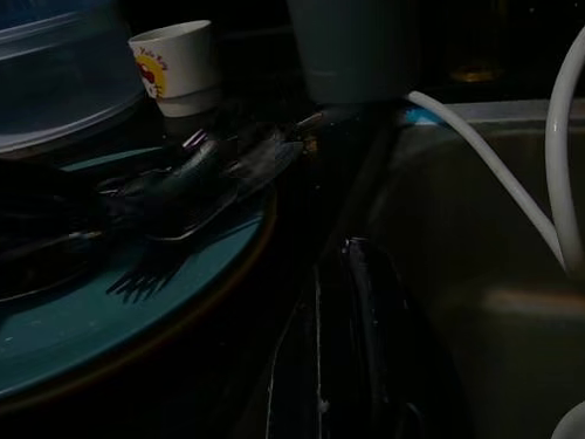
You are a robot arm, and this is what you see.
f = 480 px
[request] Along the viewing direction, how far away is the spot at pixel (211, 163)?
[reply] 25.3 cm
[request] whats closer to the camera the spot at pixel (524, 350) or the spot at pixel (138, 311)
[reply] The spot at pixel (138, 311)
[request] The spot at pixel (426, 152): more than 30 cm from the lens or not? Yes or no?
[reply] Yes
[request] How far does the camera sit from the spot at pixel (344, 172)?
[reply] 31.9 cm
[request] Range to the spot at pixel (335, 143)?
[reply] 35.4 cm
